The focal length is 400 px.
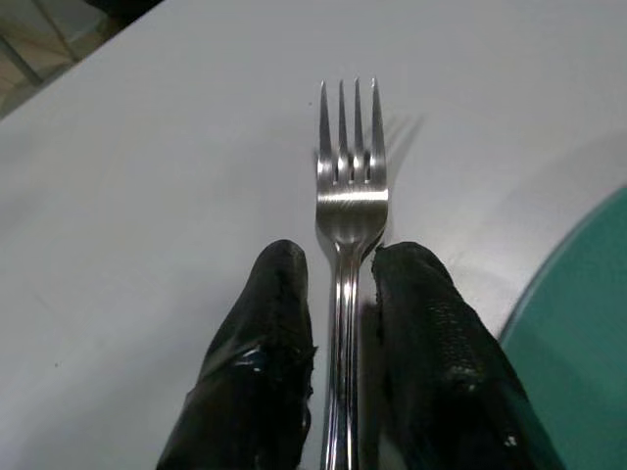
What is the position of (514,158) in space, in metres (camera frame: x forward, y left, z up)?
(0.125, -0.065, 0.023)

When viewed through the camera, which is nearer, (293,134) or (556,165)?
(556,165)

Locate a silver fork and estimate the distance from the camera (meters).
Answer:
(349, 186), 0.127 meters

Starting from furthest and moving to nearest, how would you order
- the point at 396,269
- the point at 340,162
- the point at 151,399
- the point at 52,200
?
the point at 52,200 > the point at 340,162 > the point at 151,399 > the point at 396,269

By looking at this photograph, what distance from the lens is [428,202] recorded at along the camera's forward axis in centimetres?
12.4

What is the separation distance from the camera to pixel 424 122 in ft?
0.462

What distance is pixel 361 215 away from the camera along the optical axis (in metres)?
0.121

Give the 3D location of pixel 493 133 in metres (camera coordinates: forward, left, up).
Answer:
(0.133, -0.062, 0.033)

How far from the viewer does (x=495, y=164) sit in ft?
0.412

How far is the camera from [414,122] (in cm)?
14.2

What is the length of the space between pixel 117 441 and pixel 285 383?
0.070 metres

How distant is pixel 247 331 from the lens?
67 millimetres

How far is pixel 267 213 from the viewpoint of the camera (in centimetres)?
13.3

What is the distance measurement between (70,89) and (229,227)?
14.5cm

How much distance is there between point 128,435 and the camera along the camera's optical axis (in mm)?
105

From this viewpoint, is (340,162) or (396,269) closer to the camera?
(396,269)

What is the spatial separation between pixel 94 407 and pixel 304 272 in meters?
0.075

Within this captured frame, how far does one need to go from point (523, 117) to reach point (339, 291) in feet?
0.291
